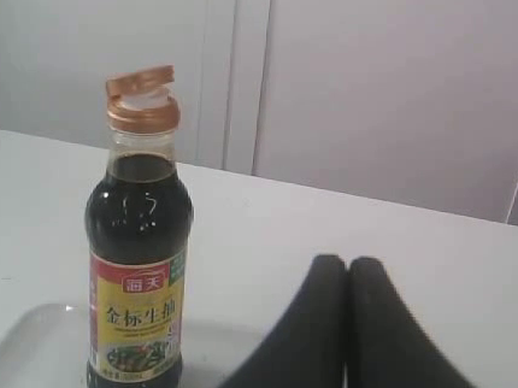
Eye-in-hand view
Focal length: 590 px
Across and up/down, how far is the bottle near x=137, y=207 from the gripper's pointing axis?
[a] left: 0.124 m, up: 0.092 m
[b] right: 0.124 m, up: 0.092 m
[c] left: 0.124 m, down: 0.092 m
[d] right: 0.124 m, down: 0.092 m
c
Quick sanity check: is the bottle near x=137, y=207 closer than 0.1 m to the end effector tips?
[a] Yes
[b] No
b
